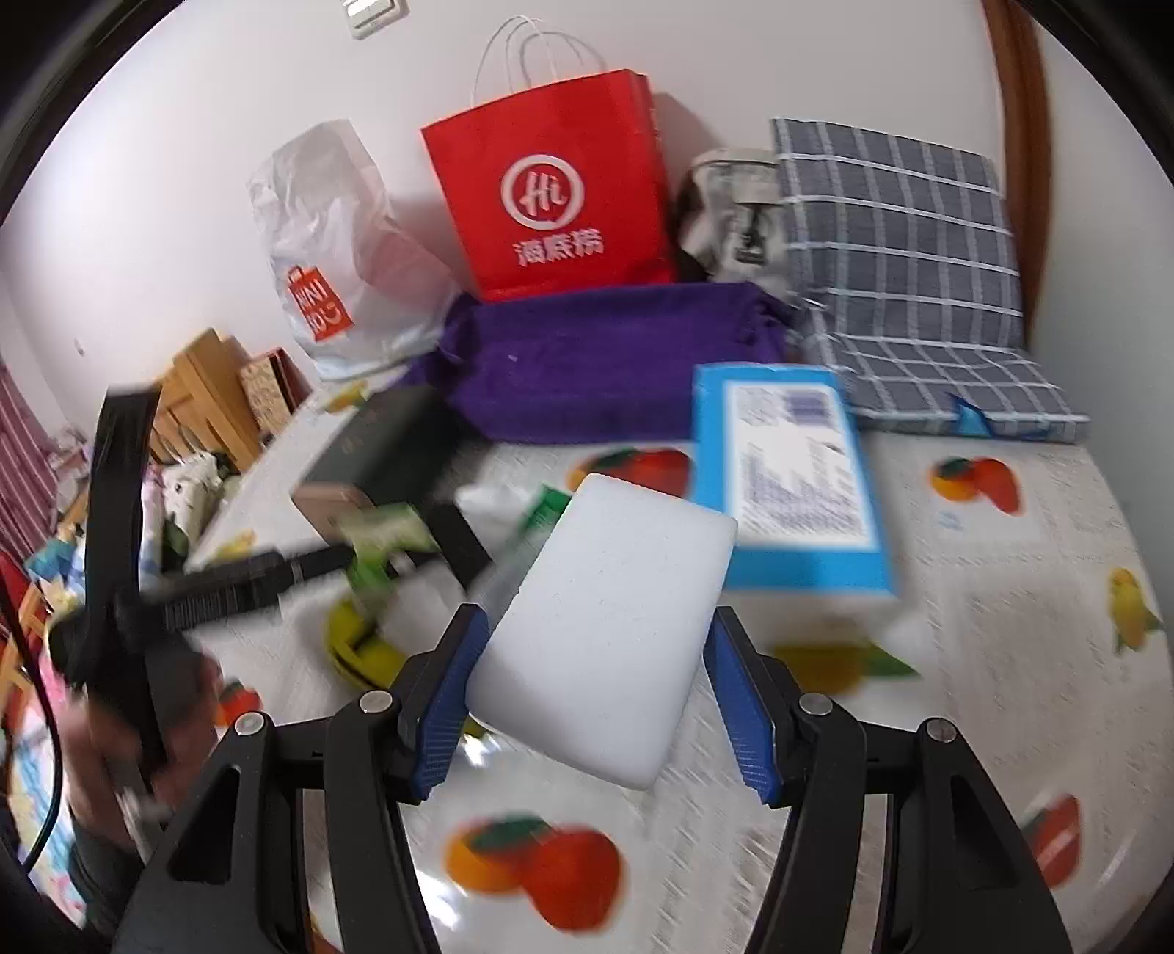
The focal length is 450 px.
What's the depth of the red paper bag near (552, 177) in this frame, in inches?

14.5 inches

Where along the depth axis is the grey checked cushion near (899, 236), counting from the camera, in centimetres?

28.8 centimetres

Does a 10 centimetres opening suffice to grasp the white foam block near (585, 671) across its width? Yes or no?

yes

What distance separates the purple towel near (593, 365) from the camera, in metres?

0.400 metres

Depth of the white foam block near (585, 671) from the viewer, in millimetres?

100 millimetres

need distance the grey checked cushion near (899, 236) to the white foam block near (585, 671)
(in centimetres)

43.3 centimetres

